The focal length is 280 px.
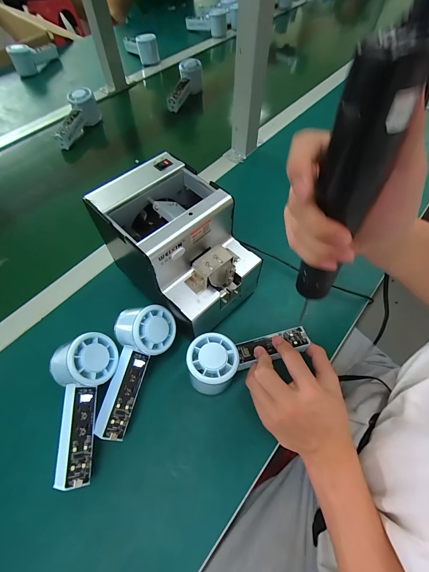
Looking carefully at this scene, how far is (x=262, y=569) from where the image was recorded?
39.8 cm

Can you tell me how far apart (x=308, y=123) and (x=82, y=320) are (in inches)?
27.47

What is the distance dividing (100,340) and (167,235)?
148 millimetres

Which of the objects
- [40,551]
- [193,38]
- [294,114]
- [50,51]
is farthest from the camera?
[193,38]

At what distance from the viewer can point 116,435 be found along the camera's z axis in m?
0.298

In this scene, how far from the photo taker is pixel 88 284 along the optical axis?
1.405 ft

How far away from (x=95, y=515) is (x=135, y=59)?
1144 mm

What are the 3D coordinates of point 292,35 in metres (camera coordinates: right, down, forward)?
(0.356, -1.142, 1.265)

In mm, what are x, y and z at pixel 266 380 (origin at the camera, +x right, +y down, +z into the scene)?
(54, 96, 283)

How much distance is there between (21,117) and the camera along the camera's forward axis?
0.698m

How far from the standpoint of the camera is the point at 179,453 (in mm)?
310

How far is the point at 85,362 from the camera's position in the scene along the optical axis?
30.4 cm

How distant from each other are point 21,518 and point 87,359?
0.171m

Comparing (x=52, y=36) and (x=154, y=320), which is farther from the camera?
(x=52, y=36)

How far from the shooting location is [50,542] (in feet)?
0.891

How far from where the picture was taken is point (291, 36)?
127.4 centimetres

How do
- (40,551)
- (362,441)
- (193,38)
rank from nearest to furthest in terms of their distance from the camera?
(40,551), (362,441), (193,38)

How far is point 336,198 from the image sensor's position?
19.0 cm

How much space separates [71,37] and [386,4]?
1.522m

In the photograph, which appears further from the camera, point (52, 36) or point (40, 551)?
point (52, 36)

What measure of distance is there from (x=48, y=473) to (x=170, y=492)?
0.469 ft

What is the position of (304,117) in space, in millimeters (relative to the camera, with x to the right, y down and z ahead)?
(225, -423, 696)

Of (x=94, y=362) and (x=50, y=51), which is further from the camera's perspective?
(x=50, y=51)
